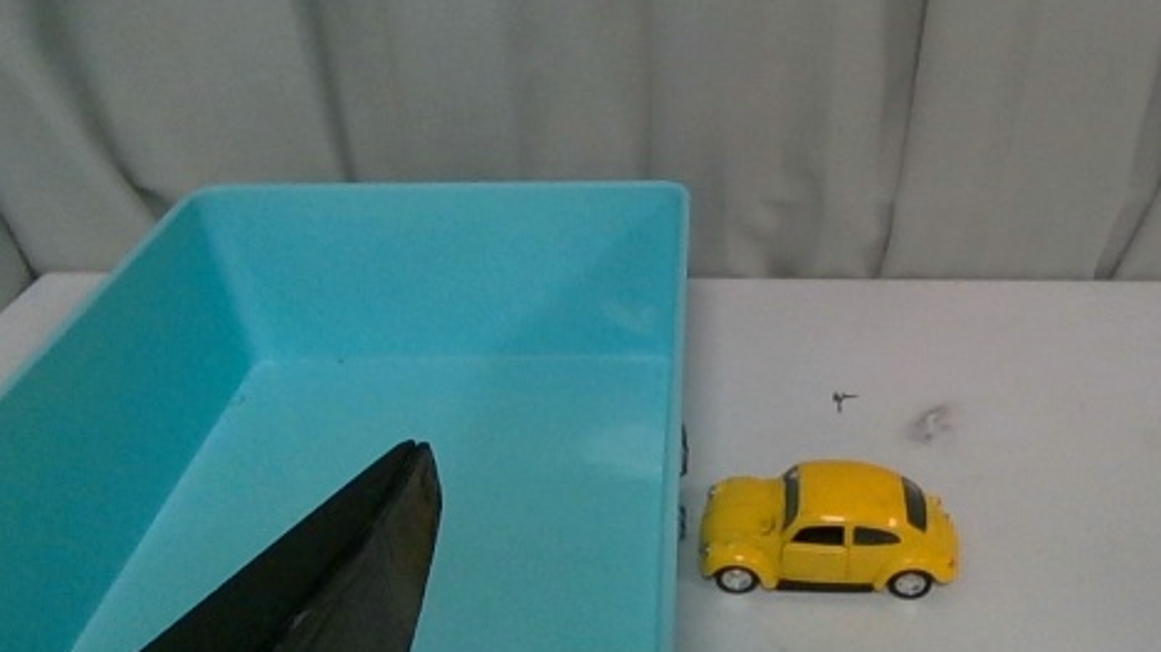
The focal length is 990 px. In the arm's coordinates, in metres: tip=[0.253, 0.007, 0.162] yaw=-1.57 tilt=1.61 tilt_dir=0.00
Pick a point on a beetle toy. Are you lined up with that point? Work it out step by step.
Beetle toy: pixel (828, 532)
Spot straight below the gripper: below the picture
Offset right in the picture ≈ 0.035 m
Offset up in the picture ≈ 0.207 m
Picture right, in the arm's axes = (cos(yaw), sin(yaw)) = (cos(-1.57), sin(-1.57)) = (0.001, -1.000)
Picture up, in the arm's axes = (-sin(yaw), cos(yaw)) = (1.000, 0.001)
Move = offset right × picture right + offset up × picture up = 0.035 × (0.001, -1.000) + 0.207 × (1.000, 0.001) = (0.207, -0.035) m
Goal = tip + move = (0.253, 0.007) + (0.207, -0.035) = (0.460, -0.028) m
Length of the move = √(0.207² + (-0.035)²) = 0.210 m
Lined up (within 0.02 m)? 0.210 ≥ 0.02, so no
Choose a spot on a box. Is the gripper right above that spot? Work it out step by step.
Box: pixel (438, 379)
Spot straight below the gripper: below the picture
Offset right in the picture ≈ -0.151 m
Offset up in the picture ≈ 0.336 m
Picture right, in the arm's axes = (cos(yaw), sin(yaw)) = (cos(-1.57), sin(-1.57)) = (0.001, -1.000)
Picture up, in the arm's axes = (-sin(yaw), cos(yaw)) = (1.000, 0.001)
Move = offset right × picture right + offset up × picture up = -0.151 × (0.001, -1.000) + 0.336 × (1.000, 0.001) = (0.336, 0.151) m
Goal = tip + move = (0.253, 0.007) + (0.336, 0.151) = (0.589, 0.158) m
Length of the move = √(0.336² + 0.151²) = 0.368 m
Lined up (within 0.02 m)? 0.368 ≥ 0.02, so no
